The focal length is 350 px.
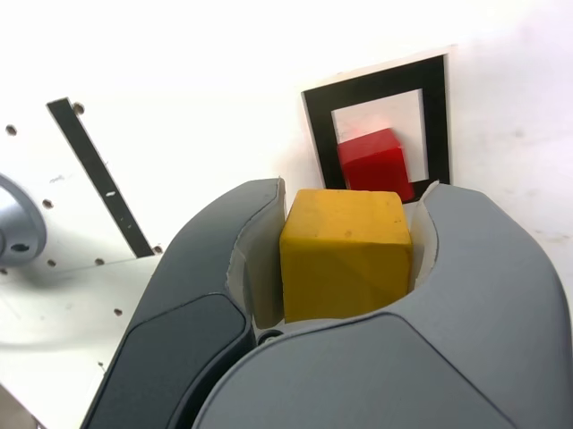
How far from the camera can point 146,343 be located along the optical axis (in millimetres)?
67

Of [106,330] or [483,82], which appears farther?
[106,330]

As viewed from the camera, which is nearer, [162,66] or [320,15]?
[320,15]

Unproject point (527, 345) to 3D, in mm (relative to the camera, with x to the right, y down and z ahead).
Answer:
(39, 21, 55)

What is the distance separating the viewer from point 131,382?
2.39 inches

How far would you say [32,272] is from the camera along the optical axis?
352mm

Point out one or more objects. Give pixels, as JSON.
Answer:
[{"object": "yellow cube", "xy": [346, 253]}]

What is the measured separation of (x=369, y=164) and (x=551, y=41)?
5.39 inches

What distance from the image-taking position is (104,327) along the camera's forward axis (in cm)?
38.6

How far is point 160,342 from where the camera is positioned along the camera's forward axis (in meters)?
0.067

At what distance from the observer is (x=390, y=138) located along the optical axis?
239 mm

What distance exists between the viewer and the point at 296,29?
8.95 inches

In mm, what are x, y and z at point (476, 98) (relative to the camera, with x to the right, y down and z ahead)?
(134, -81, 240)

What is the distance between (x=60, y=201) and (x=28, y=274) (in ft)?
0.355

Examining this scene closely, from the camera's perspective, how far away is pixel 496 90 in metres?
0.237

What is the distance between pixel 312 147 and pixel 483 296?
0.214m

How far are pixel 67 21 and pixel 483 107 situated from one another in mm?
292

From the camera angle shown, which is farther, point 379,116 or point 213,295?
point 379,116
